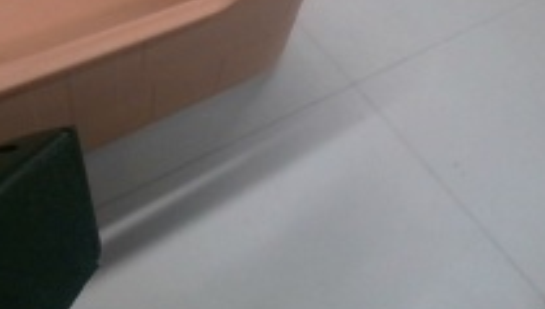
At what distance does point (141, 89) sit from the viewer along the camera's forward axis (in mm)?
167

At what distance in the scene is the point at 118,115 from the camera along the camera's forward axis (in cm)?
17.1

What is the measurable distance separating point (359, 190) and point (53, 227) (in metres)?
0.124

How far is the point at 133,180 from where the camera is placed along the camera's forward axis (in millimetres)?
178

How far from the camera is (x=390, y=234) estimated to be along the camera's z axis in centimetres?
18.2

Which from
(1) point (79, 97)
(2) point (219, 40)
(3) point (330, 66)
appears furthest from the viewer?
(3) point (330, 66)

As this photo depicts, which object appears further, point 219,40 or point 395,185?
point 395,185

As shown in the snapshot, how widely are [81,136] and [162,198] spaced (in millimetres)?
29

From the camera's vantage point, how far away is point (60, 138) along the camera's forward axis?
84 mm

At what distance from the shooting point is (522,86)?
23.5cm

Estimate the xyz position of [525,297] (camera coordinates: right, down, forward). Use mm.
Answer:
(84, 47, 177)

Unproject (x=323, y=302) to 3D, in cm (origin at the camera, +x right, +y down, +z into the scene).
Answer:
(1.5, 4.4, 16.5)

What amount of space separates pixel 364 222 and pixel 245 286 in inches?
1.81

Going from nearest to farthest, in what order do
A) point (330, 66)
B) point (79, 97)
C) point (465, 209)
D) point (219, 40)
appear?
point (79, 97)
point (219, 40)
point (465, 209)
point (330, 66)

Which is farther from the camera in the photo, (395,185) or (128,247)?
(395,185)

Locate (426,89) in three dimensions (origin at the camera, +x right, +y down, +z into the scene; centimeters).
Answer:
(6.2, -2.6, 22.3)

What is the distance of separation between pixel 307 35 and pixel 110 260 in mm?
118

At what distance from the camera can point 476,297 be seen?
0.174 m

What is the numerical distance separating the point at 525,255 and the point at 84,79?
15.0 centimetres

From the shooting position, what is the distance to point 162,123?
192 mm

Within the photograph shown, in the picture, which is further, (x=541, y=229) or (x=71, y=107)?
(x=541, y=229)

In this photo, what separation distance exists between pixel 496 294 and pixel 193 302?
0.097m

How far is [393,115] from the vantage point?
212 millimetres
